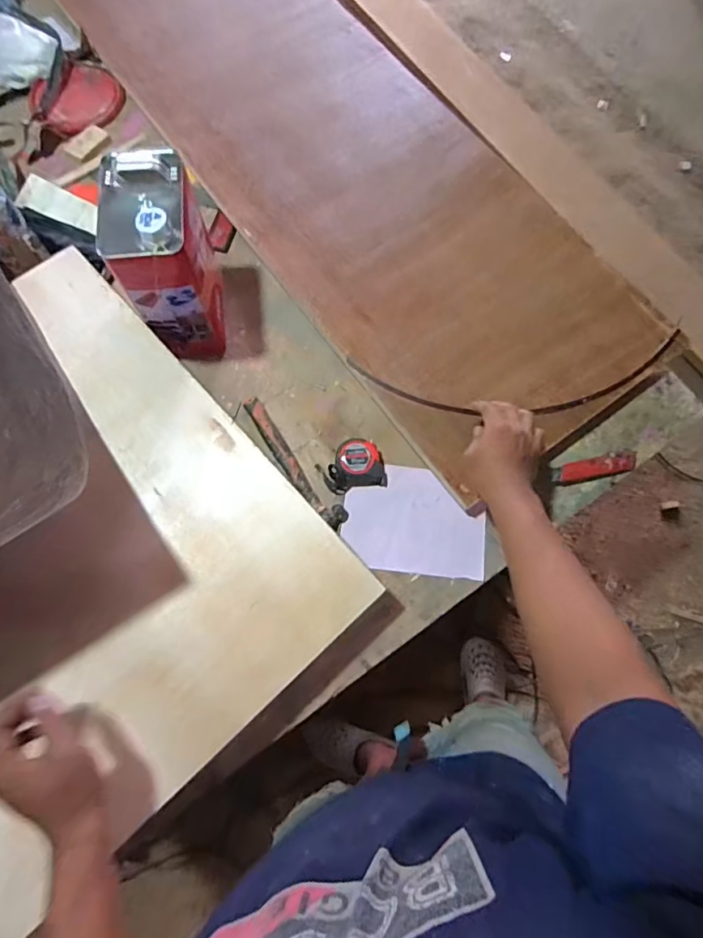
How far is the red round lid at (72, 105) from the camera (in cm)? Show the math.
Opposite edges: (44, 126), (114, 76)
Physical size ≈ 16.7 cm
Apparent size = √((114 − 44)² + (126 − 76)²) = 86 px
Focal length ≈ 500 px
Distance = focal length × physical size ÷ apparent size = 500 × 16.7 ÷ 86 = 97.1 cm
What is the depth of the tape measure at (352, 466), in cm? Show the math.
Opposite edges: (324, 474), (386, 474)
Physical size ≈ 9.3 cm
Apparent size = 386 − 324 = 62 px
Distance = focal length × physical size ÷ apparent size = 500 × 9.3 ÷ 62 = 75.0 cm
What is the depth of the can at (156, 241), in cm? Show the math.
Opposite edges: (175, 151), (166, 346)
Physical size ≈ 27.7 cm
Apparent size = √((175 − 166)² + (346 − 151)²) = 195 px
Distance = focal length × physical size ÷ apparent size = 500 × 27.7 ÷ 195 = 71.0 cm
